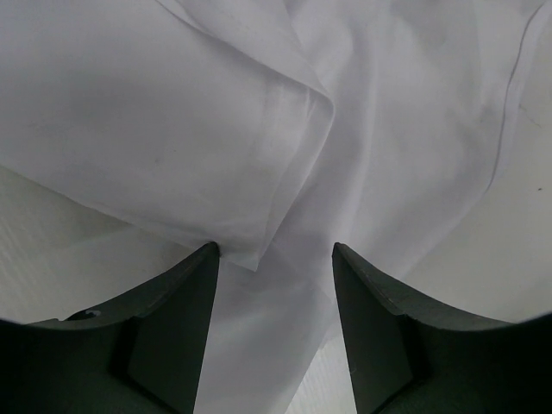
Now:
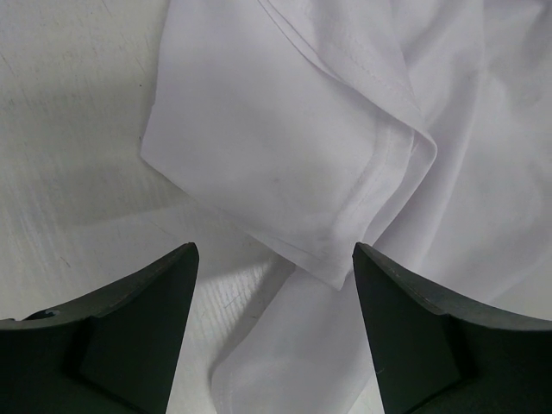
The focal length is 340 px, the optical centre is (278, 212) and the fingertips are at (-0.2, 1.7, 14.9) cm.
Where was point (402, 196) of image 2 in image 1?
[307, 158]
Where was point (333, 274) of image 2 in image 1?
[246, 255]
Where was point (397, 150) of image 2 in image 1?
[291, 108]
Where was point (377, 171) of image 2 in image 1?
[271, 133]
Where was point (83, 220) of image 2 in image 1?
out of view
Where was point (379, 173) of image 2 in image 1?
[275, 135]
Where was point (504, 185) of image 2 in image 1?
[424, 136]
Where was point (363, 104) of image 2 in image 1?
[247, 62]
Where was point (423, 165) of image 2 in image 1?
[325, 122]
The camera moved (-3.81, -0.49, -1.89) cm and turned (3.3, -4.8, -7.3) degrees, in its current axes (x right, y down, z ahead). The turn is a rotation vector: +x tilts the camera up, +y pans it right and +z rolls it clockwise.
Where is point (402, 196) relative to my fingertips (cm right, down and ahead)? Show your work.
Same point in image 1: (307, 158)
Lens distortion: small
Corrected for the turn = (307, 158) rotated by (-3.3, 4.8, 7.3) degrees = (341, 183)
Shift in x = 341 - 402 = -61 px
Pixels from centre = 341 - 278 = 63 px
Depth = (focal length * move right - pixels from centre * move ahead) / shift = (340 * (-3.81) - 63 * (-1.89)) / (-61) = (-1295.4 - (-119.07)) / (-61) = -1176.33 / (-61) = 19.3 cm
Right of the camera = (x - centre x) * depth / focal length = (402 - 278) * 19.3 / 340 = 7.0 cm
Down from the camera = (y - centre y) * depth / focal length = (196 - 212) * 19.3 / 340 = -0.9 cm
Offset = (right, down, depth) - fingertips = (7.0, -0.9, 19.3) - (-0.2, 1.7, 14.9) = (7.2, -2.6, 4.4) cm
Would closing now pinch that exact spot? no
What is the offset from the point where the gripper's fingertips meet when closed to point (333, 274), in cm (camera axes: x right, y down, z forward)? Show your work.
Same point in image 1: (246, 255)
Lens distortion: small
Corrected for the turn = (246, 255) rotated by (-3.3, 4.8, 7.3) degrees = (268, 272)
Shift in x = 268 - 333 = -65 px
Pixels from centre = 268 - 278 = -10 px
Depth = (focal length * move right - pixels from centre * move ahead) / shift = (340 * (-3.81) - (-10) * (-1.89)) / (-65) = (-1295.4 - 18.9) / (-65) = -1314.3 / (-65) = 20.2 cm
Right of the camera = (x - centre x) * depth / focal length = (333 - 278) * 20.2 / 340 = 3.3 cm
Down from the camera = (y - centre y) * depth / focal length = (274 - 212) * 20.2 / 340 = 3.7 cm
Offset = (right, down, depth) - fingertips = (3.3, 3.7, 20.2) - (-0.2, 1.7, 14.9) = (3.5, 2.0, 5.3) cm
Would closing now pinch that exact spot? no
